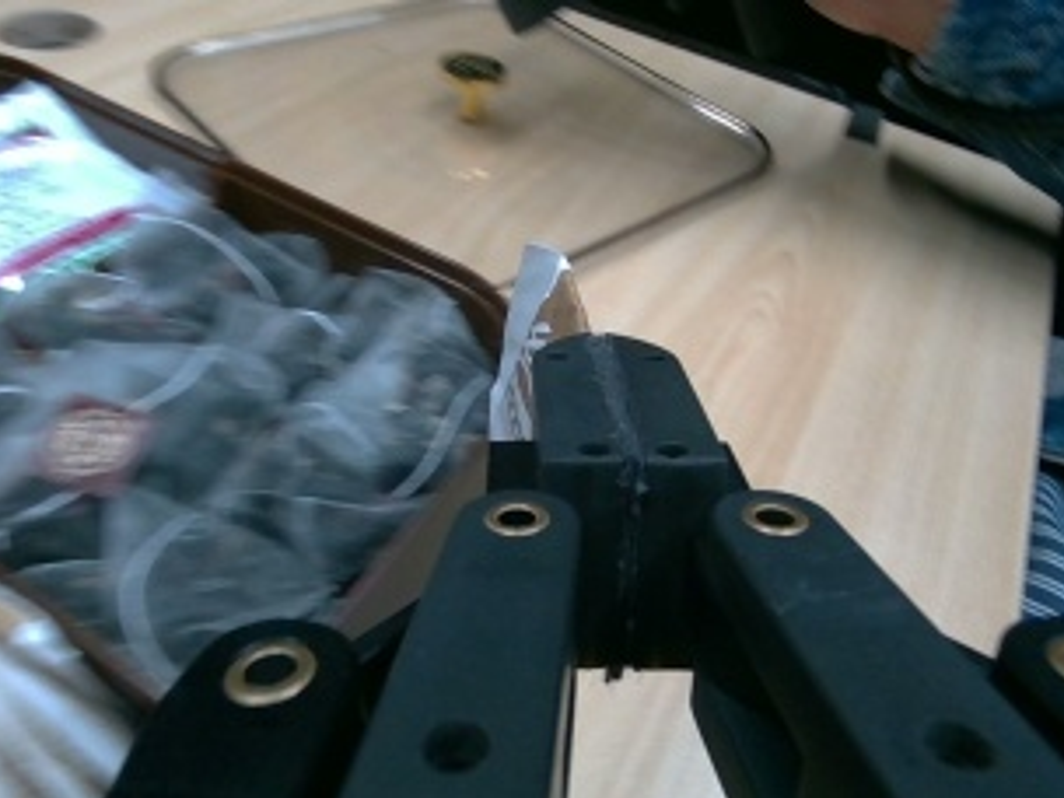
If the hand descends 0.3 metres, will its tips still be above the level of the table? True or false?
false
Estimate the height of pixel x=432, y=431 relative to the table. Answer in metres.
It's 0.054 metres up.
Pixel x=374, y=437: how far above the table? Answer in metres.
It's 0.055 metres up.
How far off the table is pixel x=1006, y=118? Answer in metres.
Its height is 0.060 metres.
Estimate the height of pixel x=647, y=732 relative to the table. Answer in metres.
It's 0.000 metres up.
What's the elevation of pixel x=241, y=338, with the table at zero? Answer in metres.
It's 0.058 metres up.
